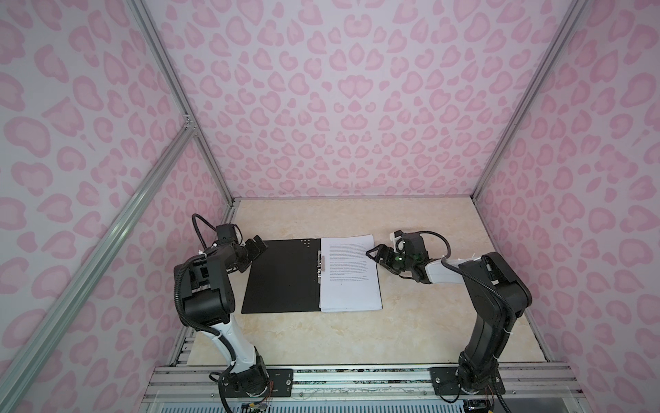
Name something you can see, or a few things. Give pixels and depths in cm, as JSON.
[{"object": "aluminium frame strut", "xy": [96, 261], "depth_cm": 56.3}]
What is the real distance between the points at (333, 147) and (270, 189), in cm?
38.1
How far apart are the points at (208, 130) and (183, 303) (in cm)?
73.5
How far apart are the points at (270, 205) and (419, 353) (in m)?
0.862
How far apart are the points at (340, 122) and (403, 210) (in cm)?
48.4
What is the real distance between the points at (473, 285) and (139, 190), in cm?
87.8
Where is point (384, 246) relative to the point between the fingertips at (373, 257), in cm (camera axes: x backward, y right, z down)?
8.3, 2.6, -4.9
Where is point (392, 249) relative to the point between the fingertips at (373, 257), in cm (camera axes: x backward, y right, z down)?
8.4, 5.3, -4.0
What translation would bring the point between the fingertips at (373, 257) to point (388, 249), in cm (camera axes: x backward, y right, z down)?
9.3, 4.0, -4.3
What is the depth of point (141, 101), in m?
0.741
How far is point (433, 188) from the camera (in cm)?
123.4
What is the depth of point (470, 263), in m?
0.548
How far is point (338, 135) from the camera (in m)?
1.026
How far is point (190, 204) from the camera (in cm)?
98.0
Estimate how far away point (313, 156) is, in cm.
109.7
